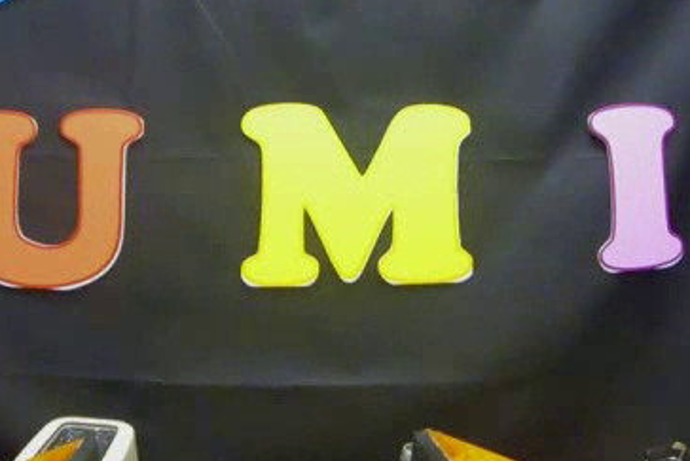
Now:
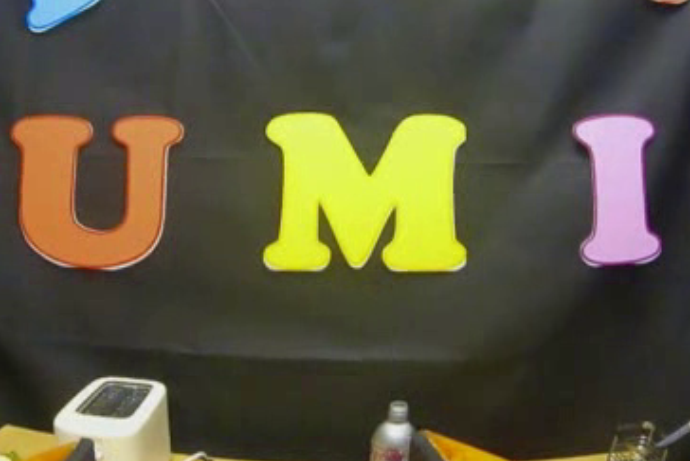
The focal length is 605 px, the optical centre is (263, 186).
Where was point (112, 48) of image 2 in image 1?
[60, 31]
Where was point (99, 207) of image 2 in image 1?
[47, 217]
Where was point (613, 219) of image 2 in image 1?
[633, 220]
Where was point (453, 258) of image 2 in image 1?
[459, 268]
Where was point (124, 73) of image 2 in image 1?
[74, 60]
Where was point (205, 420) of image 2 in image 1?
[183, 459]
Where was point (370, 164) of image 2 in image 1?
[362, 161]
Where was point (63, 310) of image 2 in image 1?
[11, 337]
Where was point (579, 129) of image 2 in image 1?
[594, 121]
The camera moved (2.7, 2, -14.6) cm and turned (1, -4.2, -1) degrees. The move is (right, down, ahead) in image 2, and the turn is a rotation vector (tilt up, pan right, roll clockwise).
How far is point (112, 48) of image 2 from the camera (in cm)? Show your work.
In image 1: (60, 31)
Lens distortion: too large to triangulate
Estimated depth ≈ 99.6 cm
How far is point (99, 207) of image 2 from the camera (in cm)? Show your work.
In image 1: (47, 217)
Lens distortion: too large to triangulate
Estimated depth ≈ 98.8 cm
